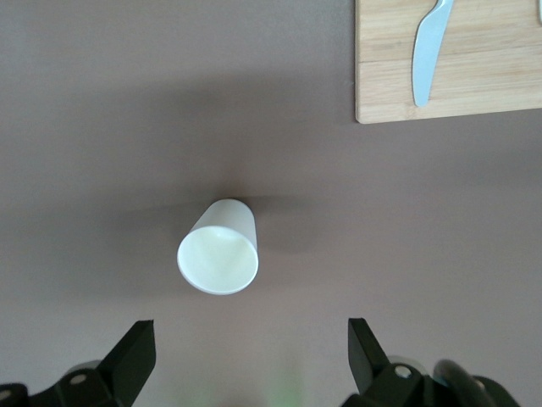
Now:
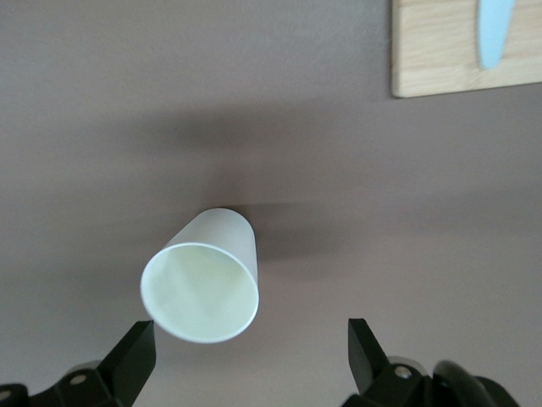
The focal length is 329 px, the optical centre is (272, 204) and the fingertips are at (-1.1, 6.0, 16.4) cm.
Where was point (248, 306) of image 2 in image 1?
[250, 269]
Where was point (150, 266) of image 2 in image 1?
[184, 244]
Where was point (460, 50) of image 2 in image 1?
[401, 93]
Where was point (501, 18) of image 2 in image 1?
[428, 73]
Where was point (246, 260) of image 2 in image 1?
[249, 238]
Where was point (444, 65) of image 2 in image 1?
[390, 103]
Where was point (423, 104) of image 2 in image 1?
[376, 128]
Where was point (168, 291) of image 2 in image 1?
[194, 260]
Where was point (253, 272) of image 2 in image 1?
[254, 246]
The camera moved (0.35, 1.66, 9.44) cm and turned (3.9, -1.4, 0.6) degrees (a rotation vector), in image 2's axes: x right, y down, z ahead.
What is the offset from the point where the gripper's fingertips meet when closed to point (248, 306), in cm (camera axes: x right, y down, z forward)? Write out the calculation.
In image 1: (250, 269)
Lens distortion: small
With the camera's turn undone = (250, 269) rotated by (-3.9, 1.4, -0.6) degrees = (259, 293)
Shift in y = 293 - 306 = -13 px
Pixels from centre = 293 - 204 = 89 px
Depth = (focal length · move down - pixels from centre · move ahead) / shift = (329 · 1.66 - 89 · 9.44) / (-13) = (546.14 - 840.16) / (-13) = -294.02 / (-13) = 22.6 cm
Right of the camera = (x - centre x) · depth / focal length = (248 - 272) · 22.6 / 329 = -1.6 cm
Down from the camera = (y - centre y) · depth / focal length = (306 - 204) · 22.6 / 329 = 7.0 cm
From the fingertips = (right, down, depth) - fingertips = (-1.6, 7.0, 22.6) - (-1.1, 6.0, 16.4) = (-0.5, 1.0, 6.2) cm
Between the fingers? no
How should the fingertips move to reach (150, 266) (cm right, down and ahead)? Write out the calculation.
In image 1: (184, 244)
Lens distortion: small
With the camera's turn undone = (184, 244) rotated by (-3.9, 1.4, -0.6) degrees = (192, 268)
Shift in x = 192 - 150 = 42 px
Pixels from centre = 192 - 272 = -80 px
Depth = (focal length · move right - pixels from centre · move ahead) / shift = (329 · 0.35 - (-80) · 9.44) / 42 = (115.15 - (-755.2)) / 42 = 870.35 / 42 = 20.7 cm
Right of the camera = (x - centre x) · depth / focal length = (150 - 272) · 20.7 / 329 = -7.7 cm
Down from the camera = (y - centre y) · depth / focal length = (266 - 204) · 20.7 / 329 = 3.9 cm
From the fingertips = (right, down, depth) - fingertips = (-7.7, 3.9, 20.7) - (-1.1, 6.0, 16.4) = (-6.6, -2.1, 4.3) cm
Between the fingers? no
